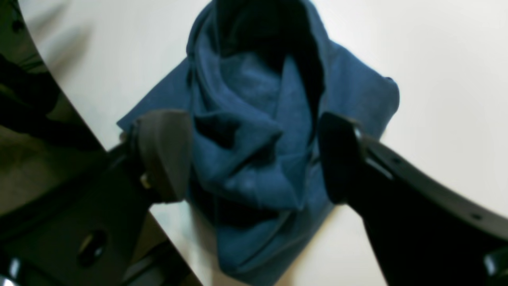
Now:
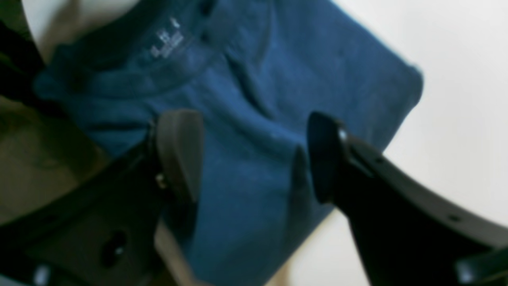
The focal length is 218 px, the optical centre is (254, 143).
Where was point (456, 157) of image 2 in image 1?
[441, 156]
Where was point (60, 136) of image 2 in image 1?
[66, 165]
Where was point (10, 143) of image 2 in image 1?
[17, 174]
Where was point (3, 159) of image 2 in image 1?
[10, 191]
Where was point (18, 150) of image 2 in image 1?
[24, 181]
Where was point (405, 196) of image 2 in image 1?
on the gripper
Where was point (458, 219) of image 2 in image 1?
on the gripper
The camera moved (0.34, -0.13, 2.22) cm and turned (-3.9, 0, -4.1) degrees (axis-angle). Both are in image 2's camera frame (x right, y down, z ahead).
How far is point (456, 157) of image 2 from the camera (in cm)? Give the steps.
Match in image 1: (441, 156)
Lens distortion: small
Corrected for the turn = (441, 156) rotated by (3.9, 0, 4.1) degrees = (439, 154)
Shift in x = 439 - 456 = -17 px
Pixels from centre = 439 - 254 = 185 px
Depth = (focal length * move right - pixels from centre * move ahead) / shift = (218 * 0.34 - 185 * 2.22) / (-17) = (74.12 - 410.7) / (-17) = -336.58 / (-17) = 19.8 cm
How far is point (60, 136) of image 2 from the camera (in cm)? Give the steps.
Match in image 1: (66, 165)
Lens distortion: small
Corrected for the turn = (66, 165) rotated by (3.9, 0, 4.1) degrees = (66, 137)
Shift in x = 66 - 60 = 6 px, too small to triangulate
Depth: about 90.9 cm
